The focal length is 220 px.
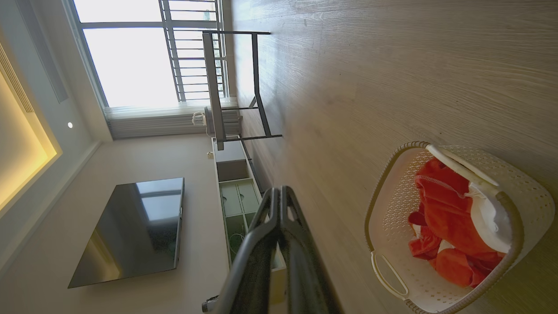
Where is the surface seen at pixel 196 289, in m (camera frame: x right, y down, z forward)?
(-0.598, 0.959, 1.580)

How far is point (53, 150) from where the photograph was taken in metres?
2.43

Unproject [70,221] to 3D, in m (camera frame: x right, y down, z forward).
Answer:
(-1.983, 0.612, 2.023)

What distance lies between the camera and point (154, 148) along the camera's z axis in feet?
10.55

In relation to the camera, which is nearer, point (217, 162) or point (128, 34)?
point (217, 162)

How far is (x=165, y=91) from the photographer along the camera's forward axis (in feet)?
11.27

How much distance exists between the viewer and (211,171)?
2807 mm

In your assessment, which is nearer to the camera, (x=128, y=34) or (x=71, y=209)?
(x=71, y=209)

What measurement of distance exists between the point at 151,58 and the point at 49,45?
113.3cm

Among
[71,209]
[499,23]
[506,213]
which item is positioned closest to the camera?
[506,213]

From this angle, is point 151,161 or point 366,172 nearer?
point 366,172

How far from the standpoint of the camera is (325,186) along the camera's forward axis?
104.7cm

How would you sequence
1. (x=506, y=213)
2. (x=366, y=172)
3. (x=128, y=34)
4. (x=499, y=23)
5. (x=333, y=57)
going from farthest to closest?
(x=128, y=34), (x=333, y=57), (x=366, y=172), (x=499, y=23), (x=506, y=213)

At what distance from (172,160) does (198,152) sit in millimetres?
364

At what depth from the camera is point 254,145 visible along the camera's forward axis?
109.35 inches

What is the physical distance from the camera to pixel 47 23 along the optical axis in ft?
7.92

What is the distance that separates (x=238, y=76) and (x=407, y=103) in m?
3.04

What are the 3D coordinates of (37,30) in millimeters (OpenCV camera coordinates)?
(-2740, -1442, 2313)

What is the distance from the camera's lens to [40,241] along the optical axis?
180.4 centimetres

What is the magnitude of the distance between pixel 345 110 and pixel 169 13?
331.2cm

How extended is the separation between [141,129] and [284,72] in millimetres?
2987

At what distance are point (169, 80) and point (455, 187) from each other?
3816mm

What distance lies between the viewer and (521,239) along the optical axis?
240 mm
